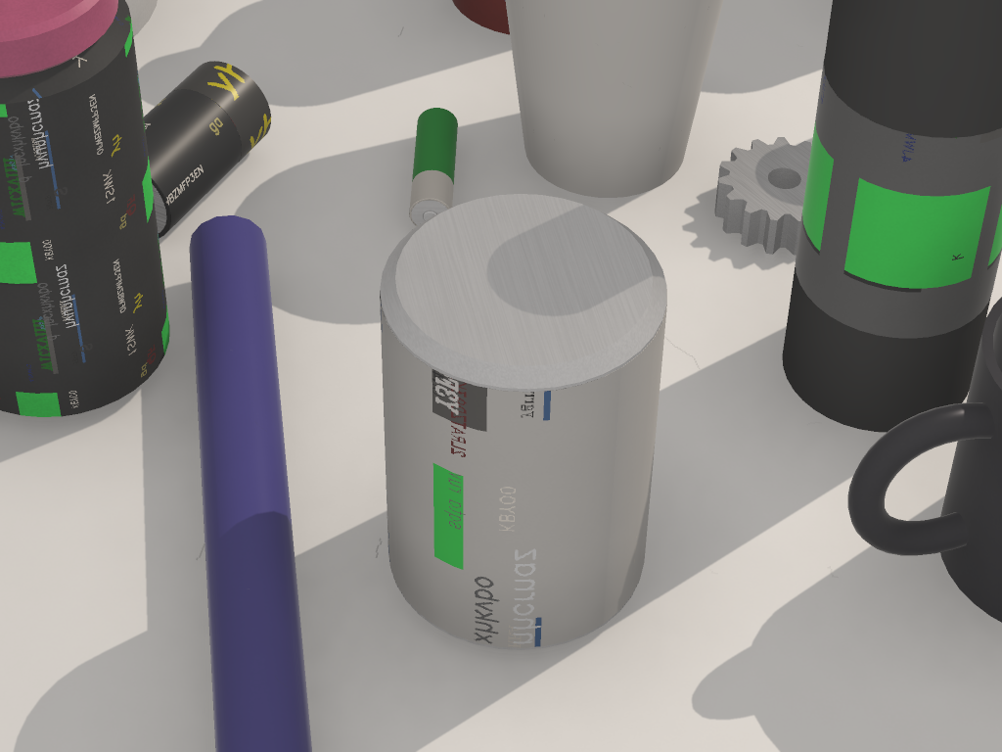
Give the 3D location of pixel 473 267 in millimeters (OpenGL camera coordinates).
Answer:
(-7, 28, -569)

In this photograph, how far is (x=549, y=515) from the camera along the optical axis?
0.576 metres

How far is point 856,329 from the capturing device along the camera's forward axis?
65.7cm

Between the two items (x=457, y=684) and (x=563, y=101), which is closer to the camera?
(x=457, y=684)

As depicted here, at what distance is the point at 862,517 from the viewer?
1.984ft

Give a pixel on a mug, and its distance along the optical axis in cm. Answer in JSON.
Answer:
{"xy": [967, 489], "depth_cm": 61.8}

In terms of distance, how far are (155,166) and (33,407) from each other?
0.097 m

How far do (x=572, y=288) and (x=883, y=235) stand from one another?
0.371 ft

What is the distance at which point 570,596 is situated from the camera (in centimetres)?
60.3

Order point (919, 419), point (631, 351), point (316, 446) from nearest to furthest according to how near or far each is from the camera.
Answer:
point (631, 351), point (919, 419), point (316, 446)

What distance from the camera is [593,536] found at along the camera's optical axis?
1.934 ft

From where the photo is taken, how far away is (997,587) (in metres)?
0.622

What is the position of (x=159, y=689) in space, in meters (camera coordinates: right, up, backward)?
(-0.094, -0.086, -0.608)

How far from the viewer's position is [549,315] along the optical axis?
55.6 centimetres

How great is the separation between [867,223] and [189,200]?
9.17 inches

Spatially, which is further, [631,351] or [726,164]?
[726,164]

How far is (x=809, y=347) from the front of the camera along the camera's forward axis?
676mm

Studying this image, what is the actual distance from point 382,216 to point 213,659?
0.684ft
